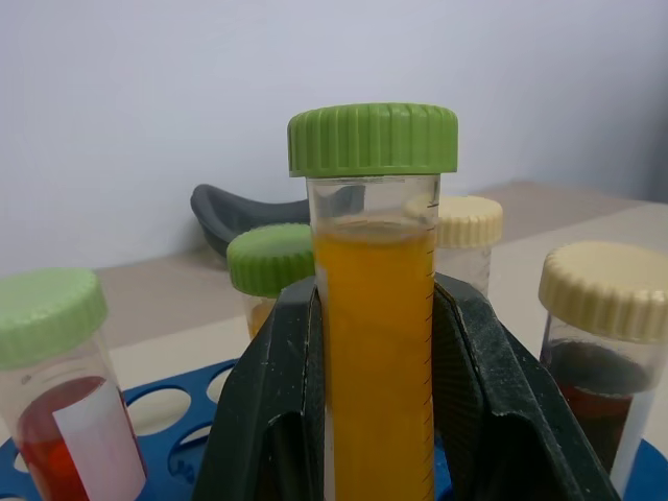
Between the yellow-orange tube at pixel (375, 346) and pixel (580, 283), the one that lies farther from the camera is pixel (580, 283).
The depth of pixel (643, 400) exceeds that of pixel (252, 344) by 3.5 centimetres.
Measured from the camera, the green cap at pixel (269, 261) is 11.9 centimetres away.
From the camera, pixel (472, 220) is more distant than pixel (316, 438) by 8.4 centimetres.
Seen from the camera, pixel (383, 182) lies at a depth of 7.1 centimetres.
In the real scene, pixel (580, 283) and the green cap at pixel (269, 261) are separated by 8.1 centimetres, point to point.
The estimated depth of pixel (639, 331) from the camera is 9.4 centimetres.
